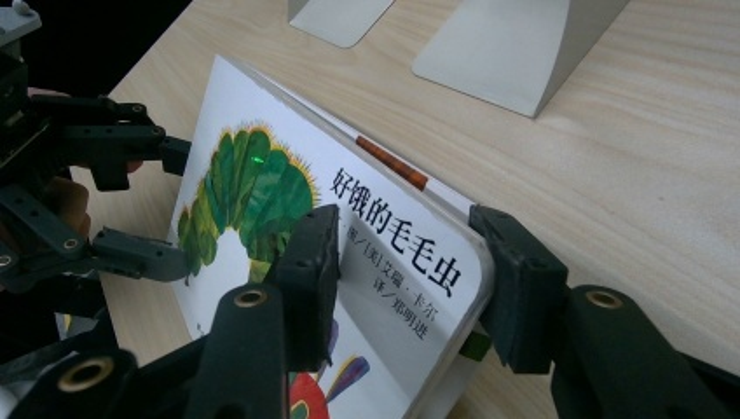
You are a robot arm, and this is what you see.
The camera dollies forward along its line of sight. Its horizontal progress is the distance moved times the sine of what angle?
37 deg.

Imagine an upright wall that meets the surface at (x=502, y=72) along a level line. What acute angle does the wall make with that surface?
89 deg.

